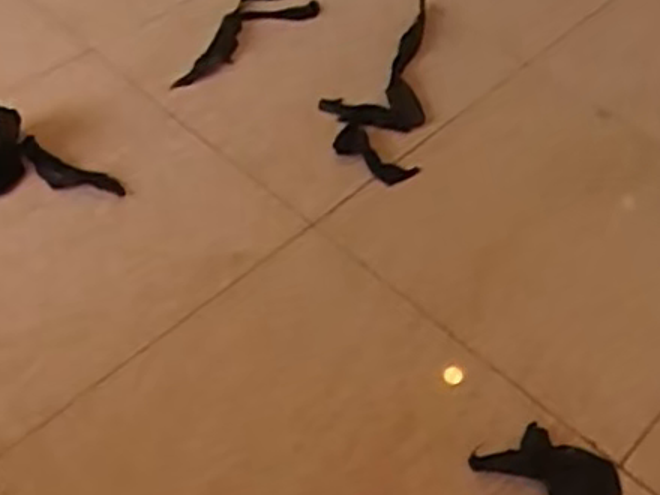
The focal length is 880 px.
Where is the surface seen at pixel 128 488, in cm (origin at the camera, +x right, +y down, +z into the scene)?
(-11.9, 14.3, 53.2)

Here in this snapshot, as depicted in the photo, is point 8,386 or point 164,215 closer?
point 8,386

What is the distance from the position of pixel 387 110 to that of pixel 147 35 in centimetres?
22.5

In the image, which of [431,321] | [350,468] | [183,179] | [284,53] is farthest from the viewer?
[284,53]

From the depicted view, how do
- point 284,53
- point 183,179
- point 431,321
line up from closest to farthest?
1. point 431,321
2. point 183,179
3. point 284,53

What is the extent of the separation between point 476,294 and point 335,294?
100 mm

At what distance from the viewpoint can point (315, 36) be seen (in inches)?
30.89

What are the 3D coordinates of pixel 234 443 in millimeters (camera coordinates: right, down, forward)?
(-59, 122, 555)

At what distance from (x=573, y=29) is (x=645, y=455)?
403 mm

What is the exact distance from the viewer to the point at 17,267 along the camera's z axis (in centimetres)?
63.1

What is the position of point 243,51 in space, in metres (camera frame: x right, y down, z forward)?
(-0.076, -0.173, 0.777)

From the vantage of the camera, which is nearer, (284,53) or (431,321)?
(431,321)

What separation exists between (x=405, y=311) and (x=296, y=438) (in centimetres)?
12.0

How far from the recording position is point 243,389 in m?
0.579

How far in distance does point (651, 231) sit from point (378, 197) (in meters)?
0.210

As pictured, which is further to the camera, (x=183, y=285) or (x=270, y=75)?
(x=270, y=75)

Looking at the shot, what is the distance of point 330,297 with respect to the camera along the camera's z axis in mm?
626

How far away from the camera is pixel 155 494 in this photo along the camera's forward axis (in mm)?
529

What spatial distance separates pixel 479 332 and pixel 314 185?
0.560 feet

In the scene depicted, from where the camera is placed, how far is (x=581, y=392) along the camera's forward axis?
0.584m

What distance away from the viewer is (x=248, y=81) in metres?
0.745

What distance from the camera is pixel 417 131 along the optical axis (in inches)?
28.10

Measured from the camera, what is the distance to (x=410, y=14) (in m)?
0.781
